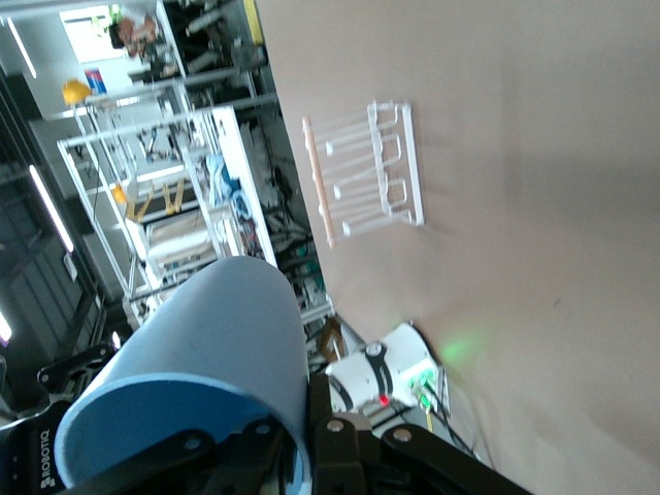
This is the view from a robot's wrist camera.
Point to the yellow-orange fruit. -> Can't see any yellow-orange fruit
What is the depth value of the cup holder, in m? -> 0.963
